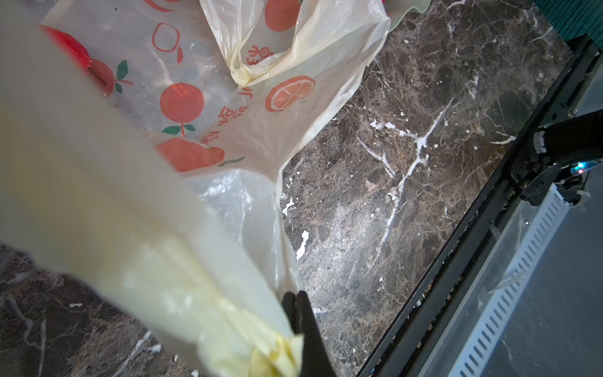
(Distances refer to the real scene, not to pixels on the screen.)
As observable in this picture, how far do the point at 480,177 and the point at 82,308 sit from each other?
19.43 inches

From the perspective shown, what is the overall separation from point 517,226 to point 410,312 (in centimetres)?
20.9

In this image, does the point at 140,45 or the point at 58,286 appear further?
the point at 140,45

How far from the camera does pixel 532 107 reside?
0.360m

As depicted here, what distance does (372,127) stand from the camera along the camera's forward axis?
0.285m

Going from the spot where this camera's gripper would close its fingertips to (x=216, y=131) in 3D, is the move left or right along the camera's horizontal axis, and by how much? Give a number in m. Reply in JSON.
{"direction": "left", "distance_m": 0.085}

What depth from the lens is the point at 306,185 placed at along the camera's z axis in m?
0.252

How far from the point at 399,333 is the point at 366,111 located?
0.858 ft

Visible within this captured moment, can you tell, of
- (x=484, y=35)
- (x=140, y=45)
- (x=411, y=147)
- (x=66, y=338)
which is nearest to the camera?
(x=66, y=338)

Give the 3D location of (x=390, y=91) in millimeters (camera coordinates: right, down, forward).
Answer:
(135, -121, 300)

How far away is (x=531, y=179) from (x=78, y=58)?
1.887ft

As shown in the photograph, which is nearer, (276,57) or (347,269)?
(276,57)

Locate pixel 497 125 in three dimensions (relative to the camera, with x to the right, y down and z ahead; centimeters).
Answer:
(32.0, -8.4, 33.6)

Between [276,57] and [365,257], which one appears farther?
[365,257]

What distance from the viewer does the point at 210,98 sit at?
23.5cm

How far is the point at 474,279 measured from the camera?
281mm

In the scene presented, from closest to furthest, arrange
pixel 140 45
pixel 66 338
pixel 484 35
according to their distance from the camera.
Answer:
pixel 66 338
pixel 140 45
pixel 484 35

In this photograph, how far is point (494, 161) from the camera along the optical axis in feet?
1.060

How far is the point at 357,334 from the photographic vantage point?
23.8 centimetres

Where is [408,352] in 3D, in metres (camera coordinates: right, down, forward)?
(0.131, 0.187, 0.247)

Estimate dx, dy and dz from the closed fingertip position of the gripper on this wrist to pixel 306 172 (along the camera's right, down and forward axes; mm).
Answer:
(13, -61, 159)

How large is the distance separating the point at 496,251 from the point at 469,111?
197 mm

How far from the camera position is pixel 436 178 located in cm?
29.4

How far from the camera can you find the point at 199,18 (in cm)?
23.9

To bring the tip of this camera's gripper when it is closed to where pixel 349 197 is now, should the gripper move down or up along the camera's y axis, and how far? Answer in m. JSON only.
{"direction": "up", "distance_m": 0.033}

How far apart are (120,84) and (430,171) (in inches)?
15.09

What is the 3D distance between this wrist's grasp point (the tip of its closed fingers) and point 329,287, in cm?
16.1
